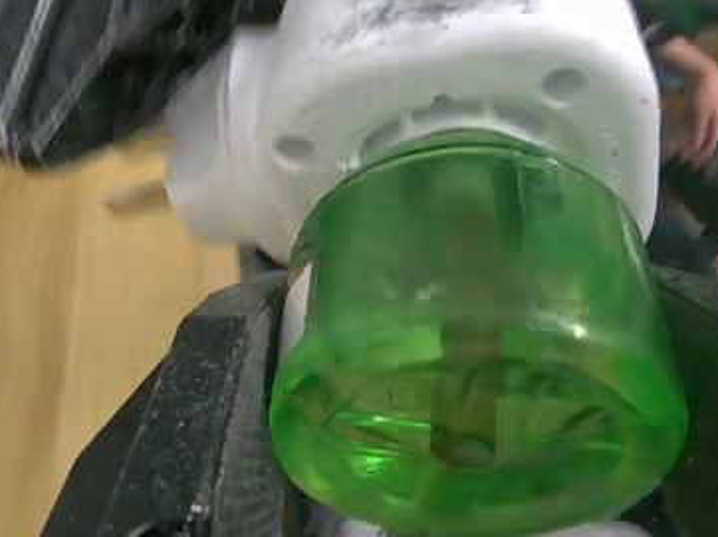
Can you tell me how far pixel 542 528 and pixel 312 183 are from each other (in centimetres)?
4.9

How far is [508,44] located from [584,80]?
0.010m

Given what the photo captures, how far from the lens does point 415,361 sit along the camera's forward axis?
0.231 ft

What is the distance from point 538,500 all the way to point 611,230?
30 mm

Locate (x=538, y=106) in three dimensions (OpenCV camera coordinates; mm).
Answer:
(21, -19, 89)

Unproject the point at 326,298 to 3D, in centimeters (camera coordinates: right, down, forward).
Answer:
(-0.3, 0.3, 7.6)

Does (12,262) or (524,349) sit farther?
(12,262)

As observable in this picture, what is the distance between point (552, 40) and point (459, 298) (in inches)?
1.32

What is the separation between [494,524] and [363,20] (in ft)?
0.194

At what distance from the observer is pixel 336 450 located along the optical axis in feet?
0.260

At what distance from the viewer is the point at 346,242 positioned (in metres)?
0.080

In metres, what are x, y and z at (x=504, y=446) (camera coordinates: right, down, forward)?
(0.015, 0.018, 0.079)

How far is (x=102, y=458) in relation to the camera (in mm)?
65

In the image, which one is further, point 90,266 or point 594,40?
point 90,266

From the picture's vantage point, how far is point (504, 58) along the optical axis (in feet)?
0.280

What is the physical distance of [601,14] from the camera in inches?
3.41

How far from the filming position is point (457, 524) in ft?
0.287

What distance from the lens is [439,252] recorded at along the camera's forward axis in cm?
7.4

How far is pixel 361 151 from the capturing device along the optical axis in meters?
0.094

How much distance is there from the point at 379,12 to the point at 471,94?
14 millimetres

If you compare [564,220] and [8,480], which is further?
[8,480]
